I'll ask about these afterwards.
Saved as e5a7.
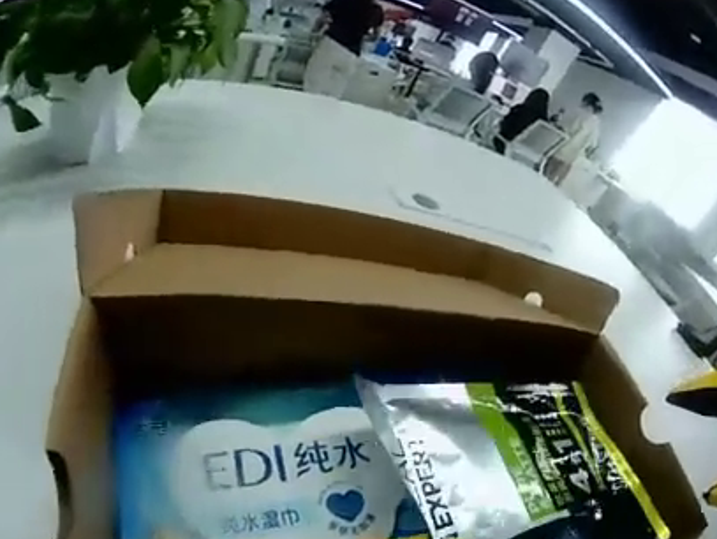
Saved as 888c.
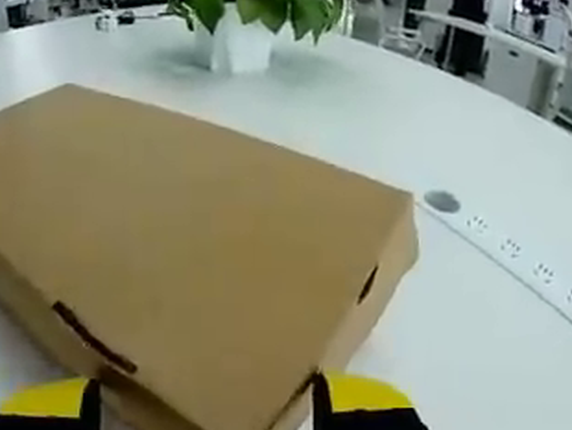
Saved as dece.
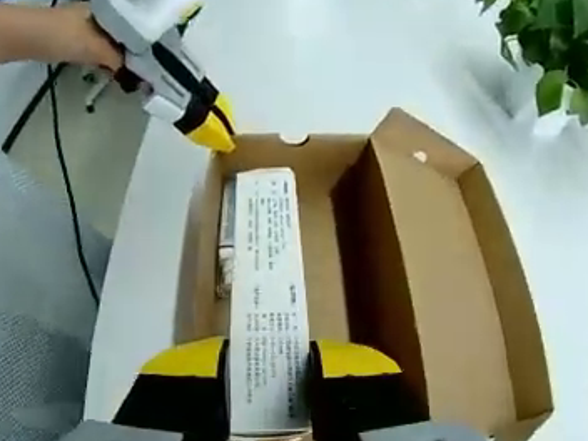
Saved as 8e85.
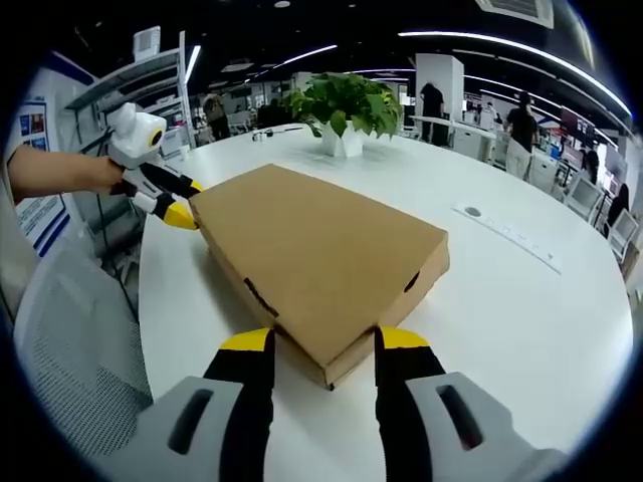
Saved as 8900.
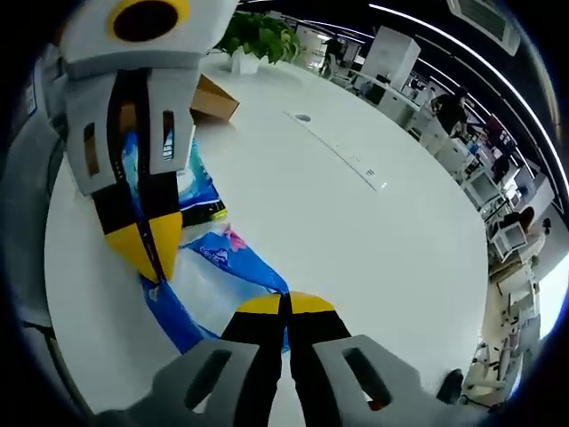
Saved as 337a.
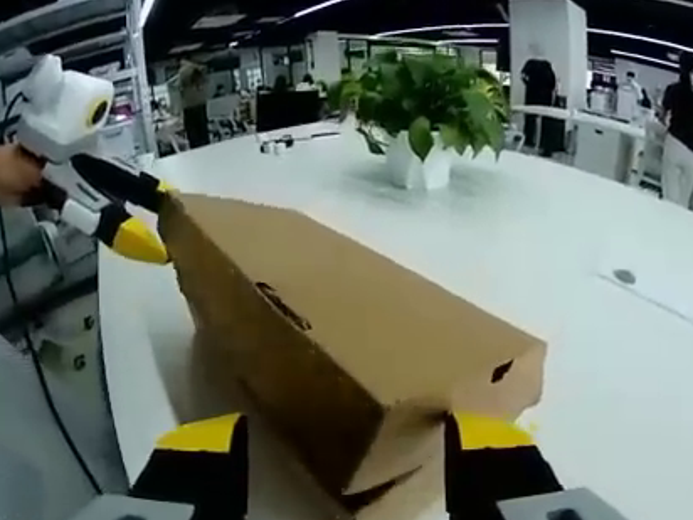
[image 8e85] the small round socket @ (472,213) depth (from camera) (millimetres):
362
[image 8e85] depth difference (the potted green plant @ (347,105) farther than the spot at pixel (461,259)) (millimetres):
260
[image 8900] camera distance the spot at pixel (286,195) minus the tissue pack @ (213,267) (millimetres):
125
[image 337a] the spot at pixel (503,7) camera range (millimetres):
4355
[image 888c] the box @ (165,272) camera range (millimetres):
130
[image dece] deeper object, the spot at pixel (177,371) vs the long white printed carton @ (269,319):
long white printed carton @ (269,319)
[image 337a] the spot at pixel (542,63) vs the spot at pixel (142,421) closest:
spot at pixel (142,421)
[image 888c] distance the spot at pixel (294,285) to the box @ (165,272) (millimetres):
45
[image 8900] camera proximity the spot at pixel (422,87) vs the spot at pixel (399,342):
spot at pixel (399,342)
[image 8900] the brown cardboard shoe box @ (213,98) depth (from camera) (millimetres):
256
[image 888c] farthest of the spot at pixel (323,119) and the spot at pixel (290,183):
spot at pixel (323,119)
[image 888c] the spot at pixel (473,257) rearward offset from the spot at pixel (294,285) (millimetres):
176
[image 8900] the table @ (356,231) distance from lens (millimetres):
247
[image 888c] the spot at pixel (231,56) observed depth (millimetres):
628
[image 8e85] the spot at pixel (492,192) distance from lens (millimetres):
451
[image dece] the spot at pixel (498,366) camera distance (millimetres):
278
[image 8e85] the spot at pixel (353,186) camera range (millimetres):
473
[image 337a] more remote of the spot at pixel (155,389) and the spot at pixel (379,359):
spot at pixel (155,389)
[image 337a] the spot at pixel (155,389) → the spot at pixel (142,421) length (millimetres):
40
